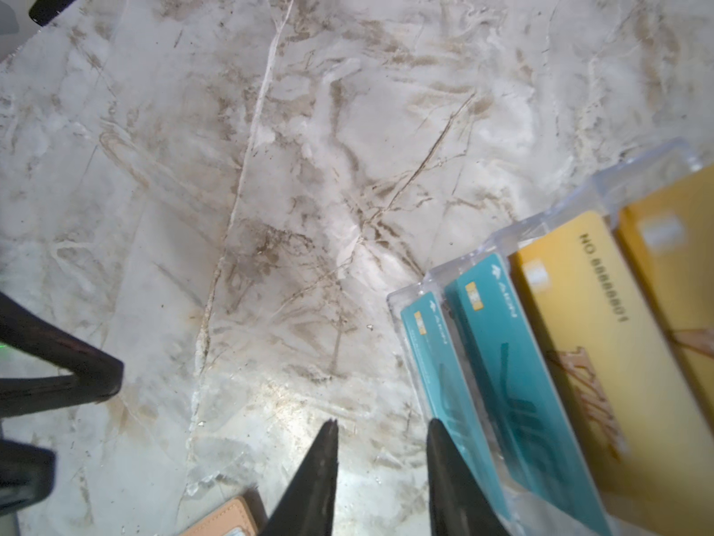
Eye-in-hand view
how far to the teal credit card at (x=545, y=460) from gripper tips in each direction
5.7 cm right, then 1.6 cm down, then 0.2 cm forward
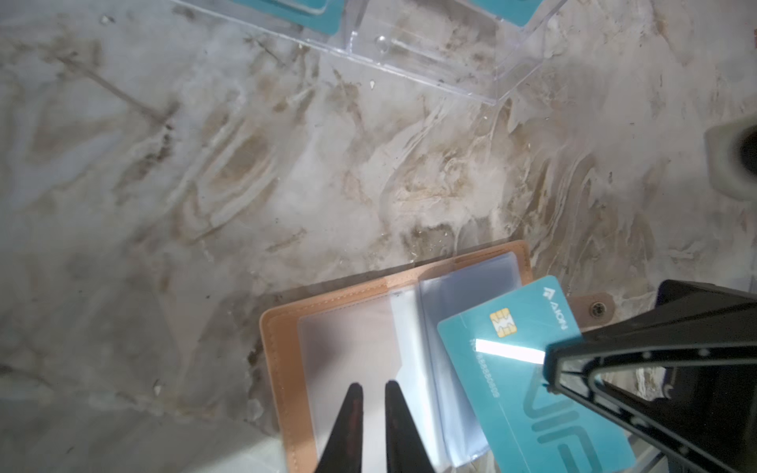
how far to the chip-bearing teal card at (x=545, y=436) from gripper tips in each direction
7.7 cm right, then 3.4 cm down, then 0.8 cm forward
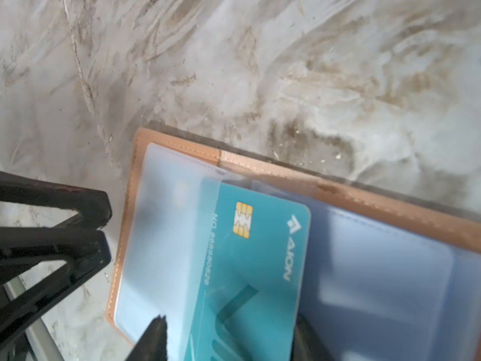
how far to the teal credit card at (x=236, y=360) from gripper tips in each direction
0.3 cm right, then 1.4 cm down, then 0.0 cm back
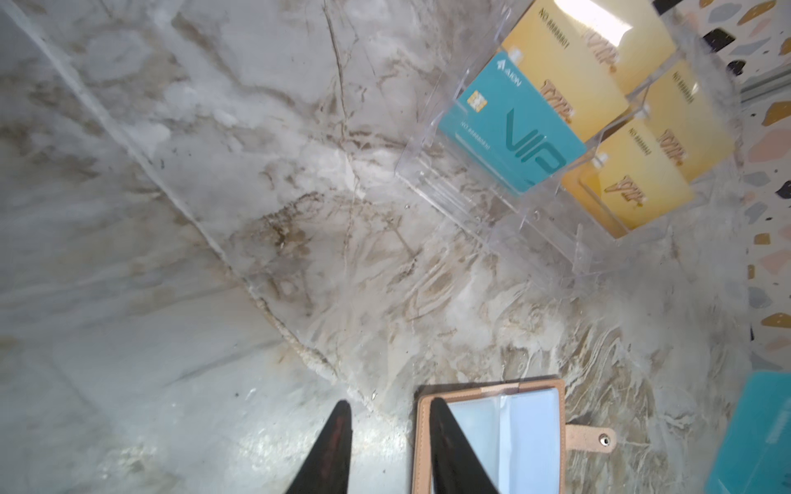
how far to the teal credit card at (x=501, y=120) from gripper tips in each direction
7.5 cm right, then 8.2 cm up, then 13.7 cm forward
